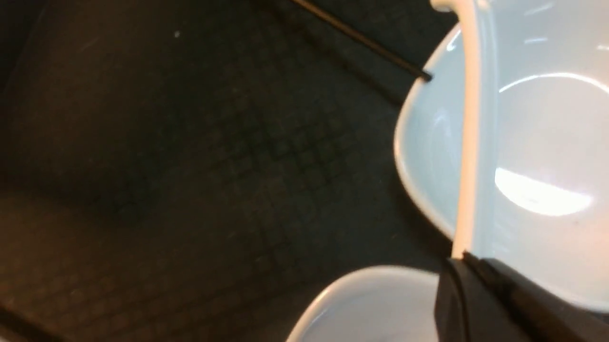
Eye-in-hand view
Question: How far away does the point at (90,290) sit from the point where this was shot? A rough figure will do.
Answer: 23 cm.

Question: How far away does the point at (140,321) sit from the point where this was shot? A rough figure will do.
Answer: 23 cm.

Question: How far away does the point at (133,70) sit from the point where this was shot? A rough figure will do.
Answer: 25 cm.

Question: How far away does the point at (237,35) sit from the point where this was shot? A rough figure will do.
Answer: 24 cm.

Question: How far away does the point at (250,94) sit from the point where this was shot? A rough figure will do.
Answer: 23 cm.

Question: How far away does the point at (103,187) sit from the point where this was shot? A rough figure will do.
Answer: 24 cm.

